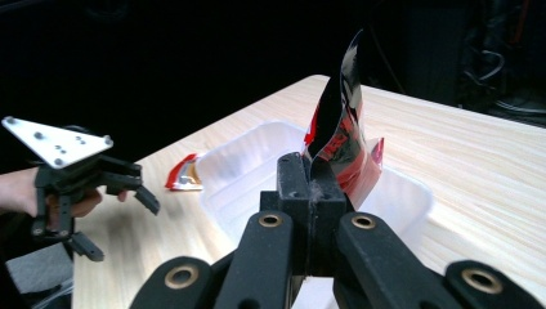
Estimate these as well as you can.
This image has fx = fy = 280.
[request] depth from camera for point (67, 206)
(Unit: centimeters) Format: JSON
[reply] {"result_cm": 31.8}
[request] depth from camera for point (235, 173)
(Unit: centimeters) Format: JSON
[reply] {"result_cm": 37.4}
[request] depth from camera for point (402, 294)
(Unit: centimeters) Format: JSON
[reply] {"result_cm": 4.8}
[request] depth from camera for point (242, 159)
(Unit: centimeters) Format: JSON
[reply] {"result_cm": 37.5}
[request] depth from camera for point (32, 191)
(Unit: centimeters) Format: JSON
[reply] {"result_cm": 32.5}
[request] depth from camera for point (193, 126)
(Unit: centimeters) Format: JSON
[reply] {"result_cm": 116.3}
